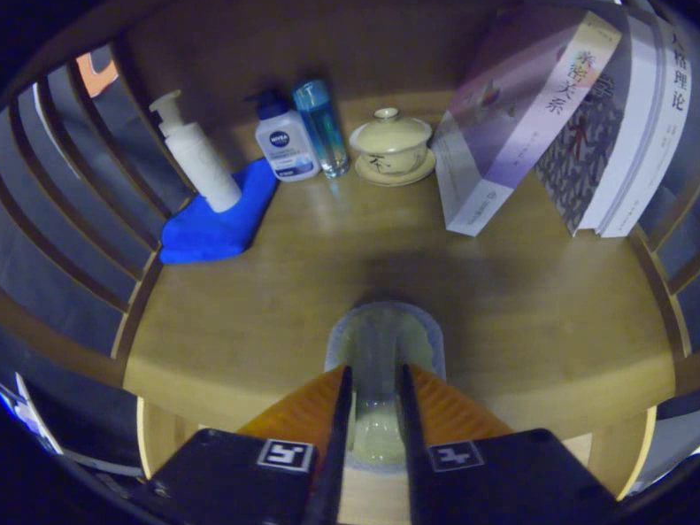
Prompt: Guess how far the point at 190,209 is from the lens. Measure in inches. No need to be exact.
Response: 13 in.

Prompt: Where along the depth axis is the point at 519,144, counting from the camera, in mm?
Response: The depth is 132 mm.

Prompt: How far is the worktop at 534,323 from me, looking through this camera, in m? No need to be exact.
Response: The worktop at 534,323 sits about 0.16 m away.

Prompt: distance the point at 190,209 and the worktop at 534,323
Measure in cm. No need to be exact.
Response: They're about 39 cm apart.

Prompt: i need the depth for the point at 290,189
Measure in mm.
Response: The depth is 330 mm.

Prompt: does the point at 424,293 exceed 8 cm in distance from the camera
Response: Yes.

